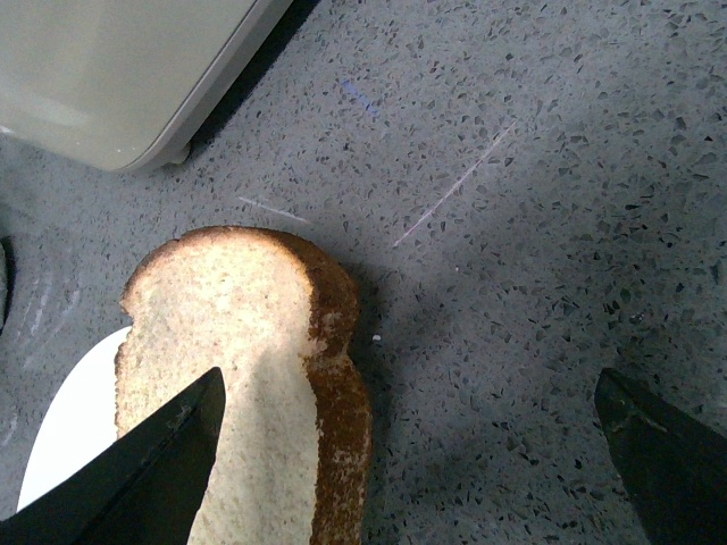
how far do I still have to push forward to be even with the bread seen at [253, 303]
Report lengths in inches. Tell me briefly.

1.0 inches in the pointing direction.

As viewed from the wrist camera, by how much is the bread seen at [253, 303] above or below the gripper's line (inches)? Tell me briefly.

Offset is 0.1 inches up.

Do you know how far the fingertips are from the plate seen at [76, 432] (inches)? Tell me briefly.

6.8 inches in a straight line.

